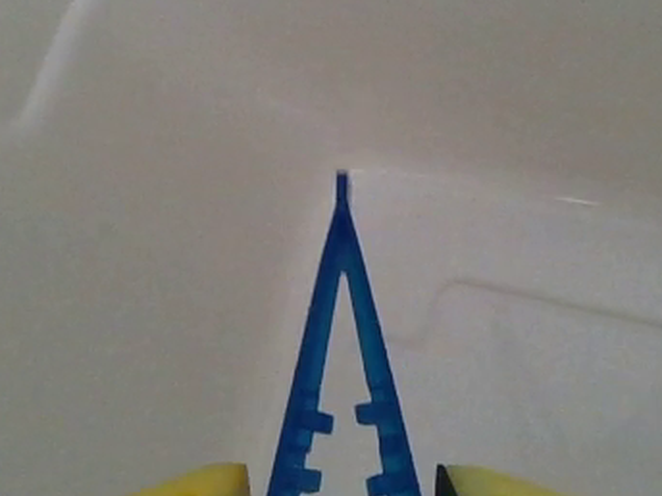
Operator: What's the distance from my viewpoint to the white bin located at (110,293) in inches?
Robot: Approx. 6.3 inches.
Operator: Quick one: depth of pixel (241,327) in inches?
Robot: Approx. 8.3 inches.
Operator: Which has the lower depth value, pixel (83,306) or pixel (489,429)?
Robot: Pixel (83,306).
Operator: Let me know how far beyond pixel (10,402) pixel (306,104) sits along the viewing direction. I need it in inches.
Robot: Approx. 2.0 inches.
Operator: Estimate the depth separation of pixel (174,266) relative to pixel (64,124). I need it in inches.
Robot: Approx. 1.4 inches.
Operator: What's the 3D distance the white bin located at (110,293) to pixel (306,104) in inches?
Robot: Approx. 2.7 inches.
